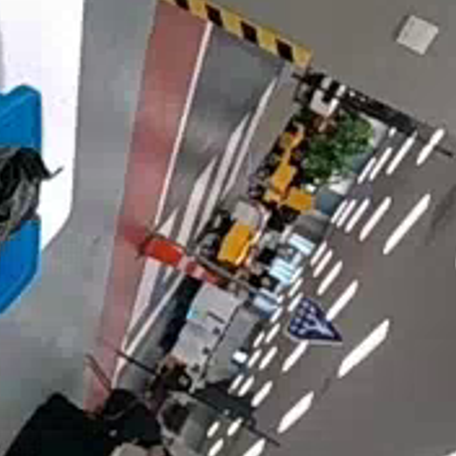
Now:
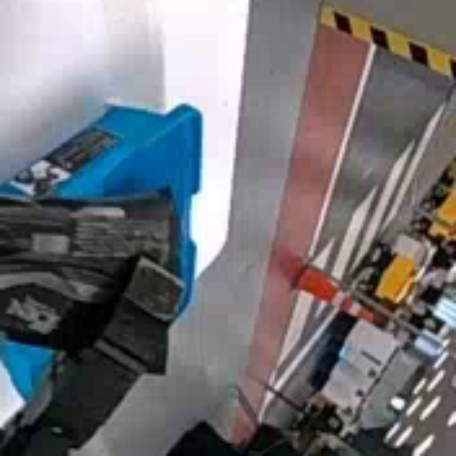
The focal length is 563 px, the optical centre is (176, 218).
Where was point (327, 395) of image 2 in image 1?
[176, 355]
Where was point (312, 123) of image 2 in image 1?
[152, 98]
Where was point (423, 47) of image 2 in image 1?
[253, 27]
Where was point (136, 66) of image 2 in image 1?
out of view
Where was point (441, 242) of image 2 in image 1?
[275, 207]
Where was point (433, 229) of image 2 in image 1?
[267, 195]
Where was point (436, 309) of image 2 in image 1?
[271, 269]
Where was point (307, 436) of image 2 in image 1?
[159, 396]
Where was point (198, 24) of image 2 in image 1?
[34, 6]
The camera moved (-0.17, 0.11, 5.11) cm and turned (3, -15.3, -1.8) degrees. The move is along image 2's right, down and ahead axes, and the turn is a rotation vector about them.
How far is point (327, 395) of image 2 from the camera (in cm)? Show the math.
Same point in image 1: (176, 355)
Lens distortion: small
Corrected for the turn = (176, 355) rotated by (-3, 15.3, 1.8) degrees = (326, 395)
Disparity in x = 326 − 327 = -1 px, too small to triangulate
Estimated depth ≈ 800.1 cm
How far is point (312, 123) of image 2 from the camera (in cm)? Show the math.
Same point in image 1: (152, 98)
Lens distortion: small
Corrected for the turn = (152, 98) rotated by (-3, 15.3, 1.8) degrees = (307, 128)
Disparity in x = 307 − 312 = -5 px, too small to triangulate
Estimated depth ≈ 333.9 cm
